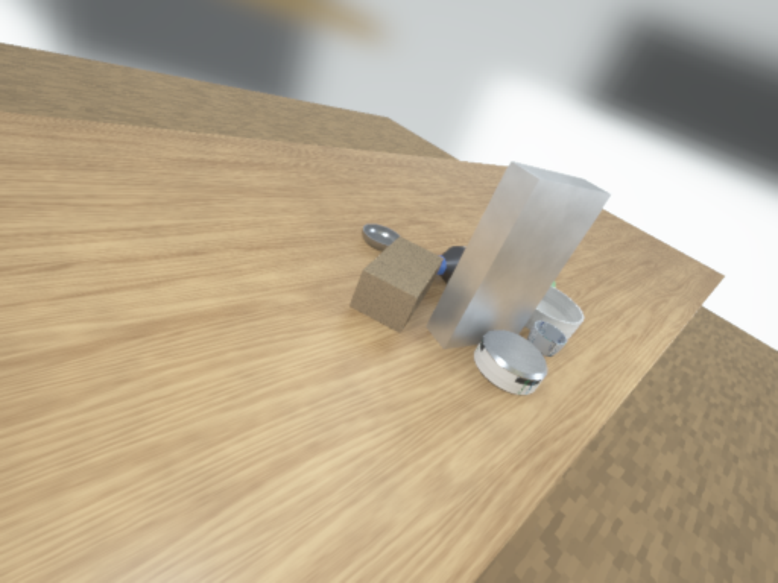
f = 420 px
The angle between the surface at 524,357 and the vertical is 90°.
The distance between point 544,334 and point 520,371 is 0.17 m.
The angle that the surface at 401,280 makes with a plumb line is 89°.
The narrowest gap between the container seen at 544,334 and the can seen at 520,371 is 0.05 m.
